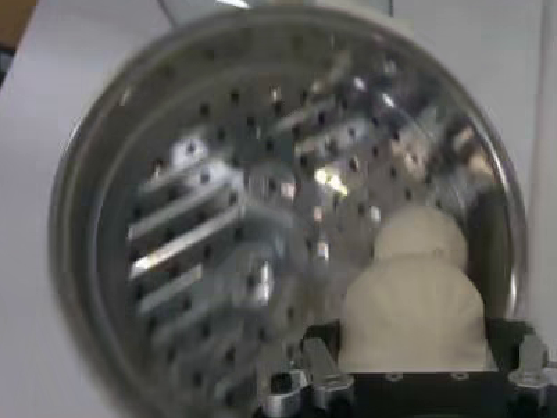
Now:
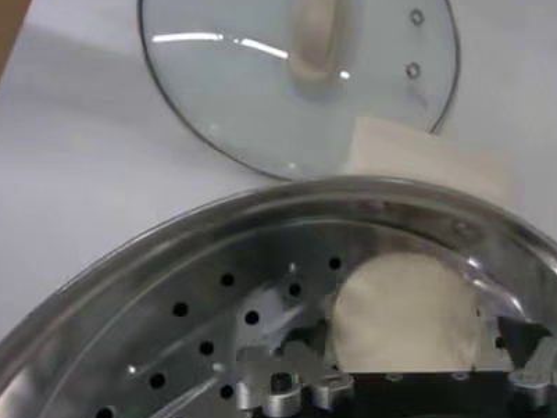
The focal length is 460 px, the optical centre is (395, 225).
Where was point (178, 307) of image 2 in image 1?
[202, 109]
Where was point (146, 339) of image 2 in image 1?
[183, 124]
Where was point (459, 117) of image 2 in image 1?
hidden
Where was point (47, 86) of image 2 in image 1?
[76, 2]
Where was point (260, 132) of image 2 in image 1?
hidden
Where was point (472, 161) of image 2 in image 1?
[390, 22]
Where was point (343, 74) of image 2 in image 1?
hidden
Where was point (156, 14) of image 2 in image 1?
out of view
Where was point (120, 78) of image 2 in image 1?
[132, 1]
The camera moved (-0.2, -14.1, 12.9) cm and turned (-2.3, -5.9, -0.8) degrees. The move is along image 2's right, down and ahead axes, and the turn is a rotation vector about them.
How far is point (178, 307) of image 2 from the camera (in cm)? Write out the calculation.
Match in image 1: (202, 109)
Lens distortion: small
Corrected for the turn = (202, 109) rotated by (2.3, 5.9, 0.8) degrees = (256, 91)
Shift in y = 91 - 307 = -216 px
Pixels from centre = 91 - 225 = -134 px
Depth = (focal length * move down - pixels from centre * move ahead) / shift = (460 * (-14.1) - (-134) * 12.9) / (-216) = (-6486 - (-1728.6)) / (-216) = -4757.4 / (-216) = 22.0 cm
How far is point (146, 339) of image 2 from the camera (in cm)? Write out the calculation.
Match in image 1: (183, 124)
Lens distortion: small
Corrected for the turn = (183, 124) rotated by (2.3, 5.9, 0.8) degrees = (238, 106)
Shift in y = 106 - 339 = -233 px
Pixels from centre = 106 - 225 = -119 px
Depth = (focal length * move down - pixels from centre * move ahead) / shift = (460 * (-14.1) - (-119) * 12.9) / (-233) = (-6486 - (-1535.1)) / (-233) = -4950.9 / (-233) = 21.2 cm
